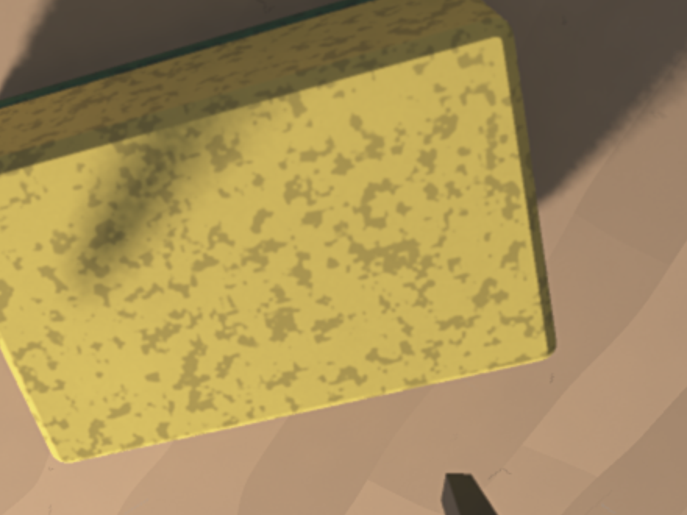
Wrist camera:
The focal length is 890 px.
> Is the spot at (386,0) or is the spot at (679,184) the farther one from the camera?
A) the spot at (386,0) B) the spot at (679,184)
B) the spot at (679,184)
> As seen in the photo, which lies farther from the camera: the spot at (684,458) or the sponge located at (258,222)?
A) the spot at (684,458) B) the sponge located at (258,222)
A) the spot at (684,458)
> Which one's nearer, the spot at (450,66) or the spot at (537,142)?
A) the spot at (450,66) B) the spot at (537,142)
A) the spot at (450,66)
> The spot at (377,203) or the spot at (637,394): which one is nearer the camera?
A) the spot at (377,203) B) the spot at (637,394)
A) the spot at (377,203)
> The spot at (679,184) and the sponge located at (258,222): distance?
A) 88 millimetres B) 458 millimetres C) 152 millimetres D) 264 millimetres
A) 88 millimetres
